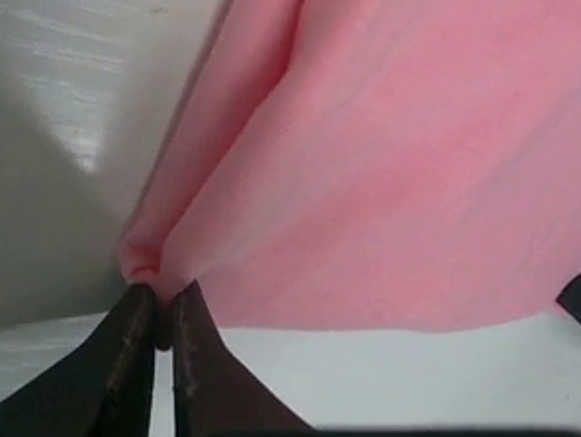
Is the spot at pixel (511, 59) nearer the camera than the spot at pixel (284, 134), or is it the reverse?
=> the spot at pixel (284, 134)
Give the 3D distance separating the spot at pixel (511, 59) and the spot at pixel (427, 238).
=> 4.7 cm
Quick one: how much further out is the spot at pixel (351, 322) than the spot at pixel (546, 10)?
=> 2.7 cm
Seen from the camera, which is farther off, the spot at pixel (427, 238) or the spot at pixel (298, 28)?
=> the spot at pixel (427, 238)
